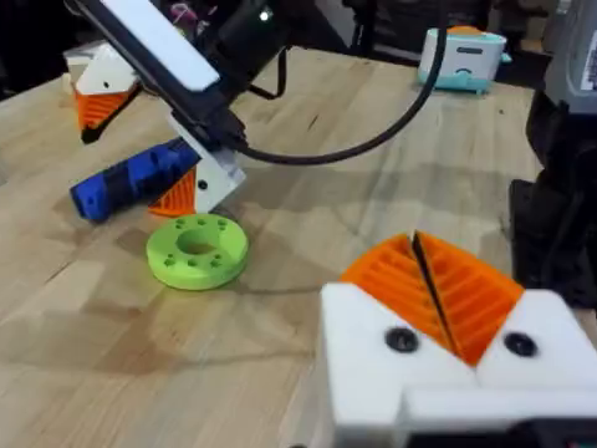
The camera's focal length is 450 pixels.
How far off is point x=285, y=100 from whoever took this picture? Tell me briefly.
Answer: 72.5 centimetres.
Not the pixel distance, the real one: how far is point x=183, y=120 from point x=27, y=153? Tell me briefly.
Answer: 26.7 centimetres
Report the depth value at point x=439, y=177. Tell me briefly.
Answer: Somewhere near 56.3 centimetres.
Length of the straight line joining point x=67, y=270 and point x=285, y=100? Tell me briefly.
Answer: Close to 44.6 centimetres.
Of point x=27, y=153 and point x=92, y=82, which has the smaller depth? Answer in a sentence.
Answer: Point x=92, y=82 is closer to the camera.
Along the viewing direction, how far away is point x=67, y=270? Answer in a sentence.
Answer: I'd say 39.3 centimetres.
